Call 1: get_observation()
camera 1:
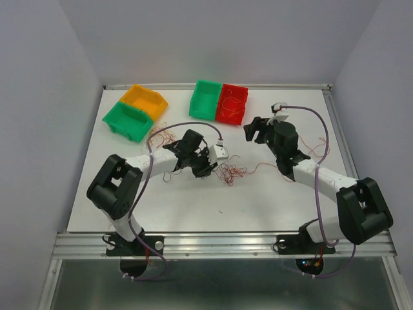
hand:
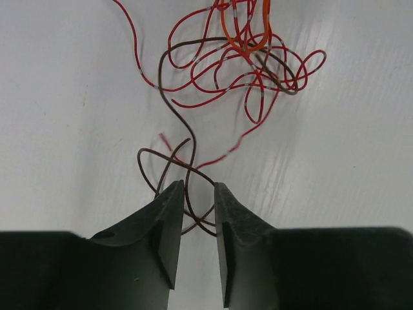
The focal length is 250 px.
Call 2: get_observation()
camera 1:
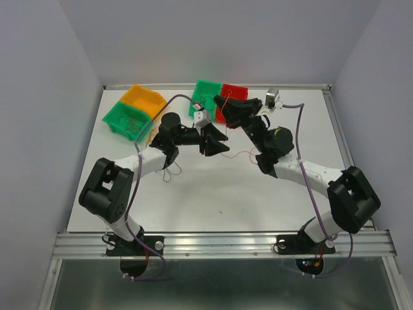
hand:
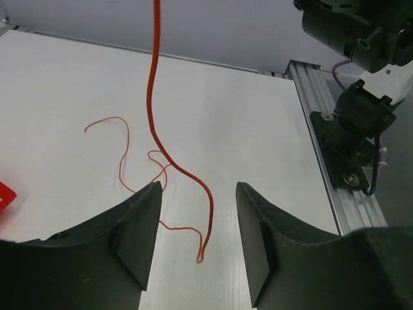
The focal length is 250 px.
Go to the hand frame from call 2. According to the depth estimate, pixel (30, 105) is 45 cm from the camera.
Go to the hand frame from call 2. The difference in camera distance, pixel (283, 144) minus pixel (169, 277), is 19 cm.
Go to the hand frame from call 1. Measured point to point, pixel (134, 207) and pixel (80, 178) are 4 cm apart.
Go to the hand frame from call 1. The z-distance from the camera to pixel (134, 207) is 18 cm.
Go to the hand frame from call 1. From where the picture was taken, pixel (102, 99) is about 17 cm away.
